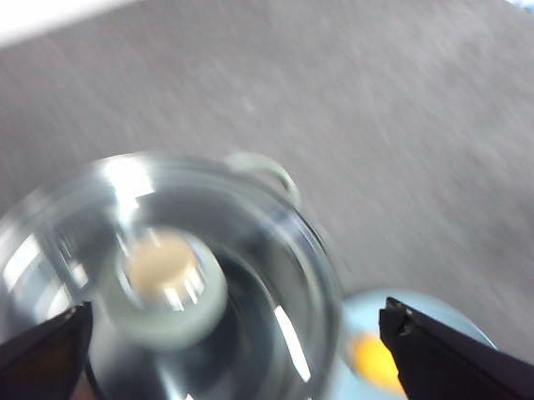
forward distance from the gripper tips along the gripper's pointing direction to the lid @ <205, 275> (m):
0.113
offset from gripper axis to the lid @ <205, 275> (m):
0.020 left; 0.045 down
